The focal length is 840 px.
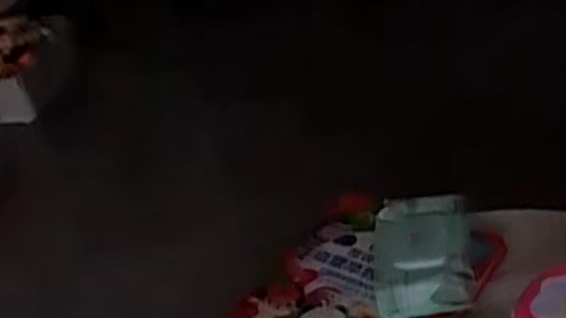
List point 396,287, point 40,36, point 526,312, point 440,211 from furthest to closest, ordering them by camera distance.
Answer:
point 40,36 > point 440,211 > point 396,287 > point 526,312

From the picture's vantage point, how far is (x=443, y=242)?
39.15 inches

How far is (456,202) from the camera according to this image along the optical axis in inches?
40.25

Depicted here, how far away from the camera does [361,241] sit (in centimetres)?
106.3

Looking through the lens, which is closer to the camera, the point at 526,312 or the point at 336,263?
the point at 526,312

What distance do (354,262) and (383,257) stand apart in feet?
0.140

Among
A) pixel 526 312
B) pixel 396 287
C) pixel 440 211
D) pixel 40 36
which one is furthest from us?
pixel 40 36

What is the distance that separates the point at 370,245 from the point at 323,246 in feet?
0.202

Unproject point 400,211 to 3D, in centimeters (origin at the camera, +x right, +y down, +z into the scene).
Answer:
(14.9, 6.7, 105.7)

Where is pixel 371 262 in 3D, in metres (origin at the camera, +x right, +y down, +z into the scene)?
(0.109, 0.128, 1.027)

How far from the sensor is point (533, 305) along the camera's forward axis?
0.720 metres

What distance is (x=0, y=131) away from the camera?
2.307 meters

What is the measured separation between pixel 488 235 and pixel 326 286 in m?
0.211

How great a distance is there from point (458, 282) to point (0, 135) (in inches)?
67.66

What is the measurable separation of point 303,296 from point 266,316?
0.051 meters

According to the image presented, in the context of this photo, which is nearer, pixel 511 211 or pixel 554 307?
pixel 554 307

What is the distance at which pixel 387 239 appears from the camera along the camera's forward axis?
103.5 centimetres

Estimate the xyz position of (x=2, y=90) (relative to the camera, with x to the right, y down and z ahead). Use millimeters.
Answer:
(-710, -173, 2189)

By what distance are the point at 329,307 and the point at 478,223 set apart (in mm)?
232

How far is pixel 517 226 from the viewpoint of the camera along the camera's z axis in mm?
1062

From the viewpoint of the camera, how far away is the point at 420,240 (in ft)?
3.239

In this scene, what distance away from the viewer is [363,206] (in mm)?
1083

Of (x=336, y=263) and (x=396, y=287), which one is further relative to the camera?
(x=336, y=263)
